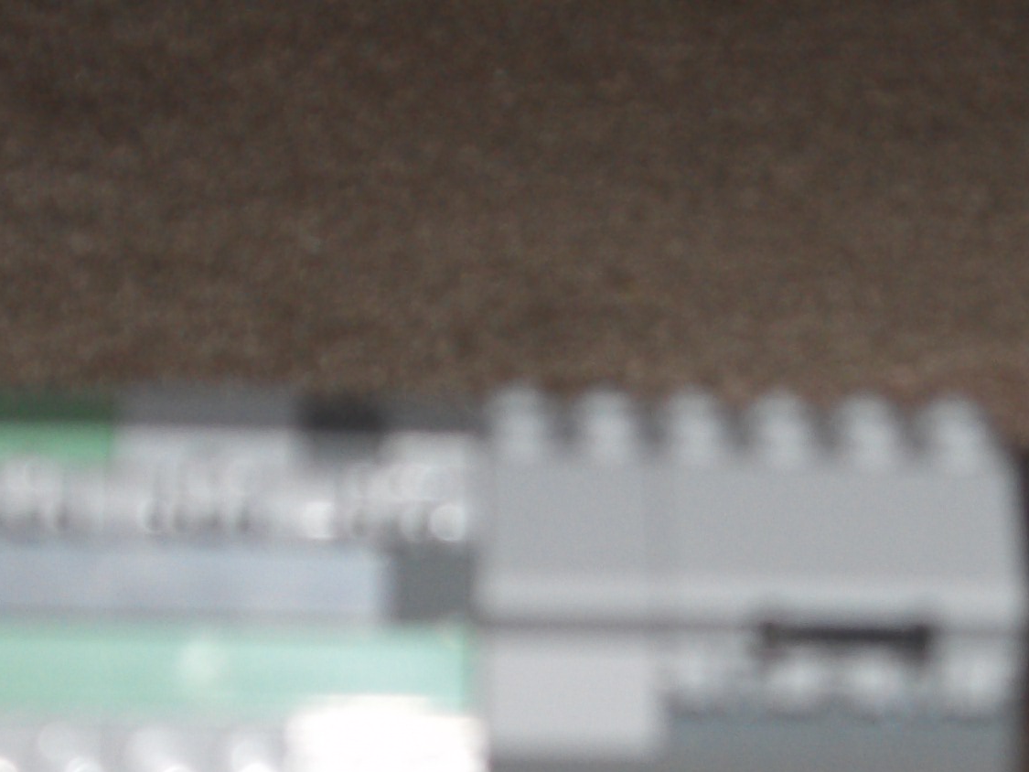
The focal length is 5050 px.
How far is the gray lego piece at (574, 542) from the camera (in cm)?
45.0
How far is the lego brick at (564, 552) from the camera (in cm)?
45.0
